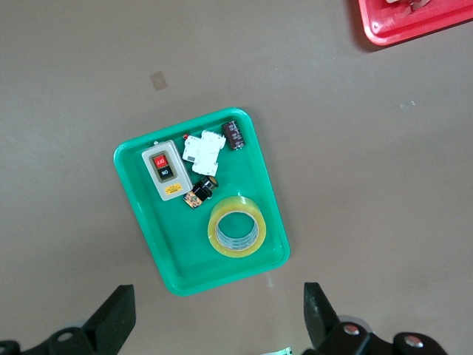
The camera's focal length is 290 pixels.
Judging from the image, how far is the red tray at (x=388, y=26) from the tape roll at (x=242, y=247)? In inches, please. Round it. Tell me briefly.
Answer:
From the red tray at (x=388, y=26) to the tape roll at (x=242, y=247) it is 19 in.
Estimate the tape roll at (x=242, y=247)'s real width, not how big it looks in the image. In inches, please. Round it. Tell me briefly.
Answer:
The tape roll at (x=242, y=247) measures 4 in across.
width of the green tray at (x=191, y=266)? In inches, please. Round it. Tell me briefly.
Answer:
Edge to edge, the green tray at (x=191, y=266) spans 10 in.
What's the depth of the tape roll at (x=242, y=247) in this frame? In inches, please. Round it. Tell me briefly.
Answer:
Relative to the camera, the tape roll at (x=242, y=247) sits at a depth of 22 in.
